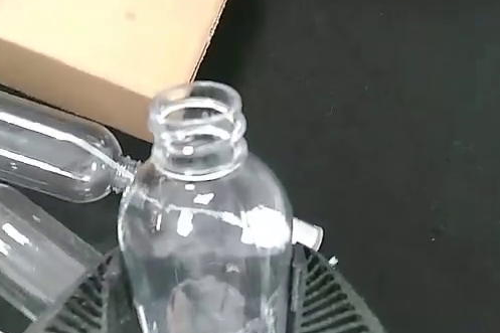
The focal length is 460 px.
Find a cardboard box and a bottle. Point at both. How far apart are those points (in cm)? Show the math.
Cardboard box: pixel (89, 37), depth ≈ 28.6 cm
Bottle: pixel (204, 213), depth ≈ 10.8 cm
Offset across the image ≈ 12.8 cm
Depth offset = 28.6 − 10.8 = 17.8 cm
Straight-line distance = √(offset across the image² + depth offset²) = √(12.8² + 17.8²) = 21.9 cm
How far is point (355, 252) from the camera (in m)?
0.272
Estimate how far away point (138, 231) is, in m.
0.114
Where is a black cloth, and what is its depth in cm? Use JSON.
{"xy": [385, 76], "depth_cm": 31.5}
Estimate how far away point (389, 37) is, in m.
0.327
